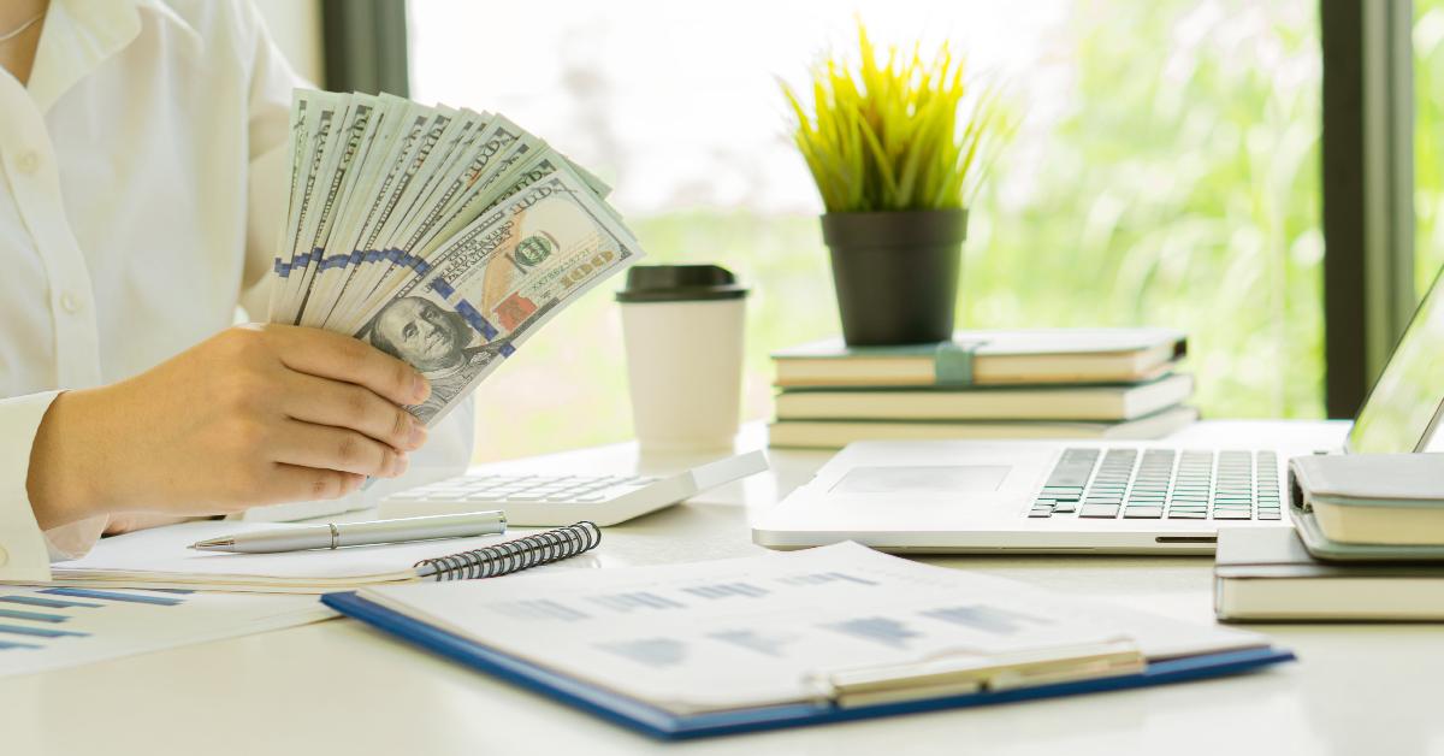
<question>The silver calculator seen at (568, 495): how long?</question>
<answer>Approx. 19.0 cm</answer>
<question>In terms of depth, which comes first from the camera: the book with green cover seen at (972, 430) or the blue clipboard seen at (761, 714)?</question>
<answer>The blue clipboard</answer>
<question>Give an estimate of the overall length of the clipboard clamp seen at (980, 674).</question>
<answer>Approx. 10.3 cm</answer>
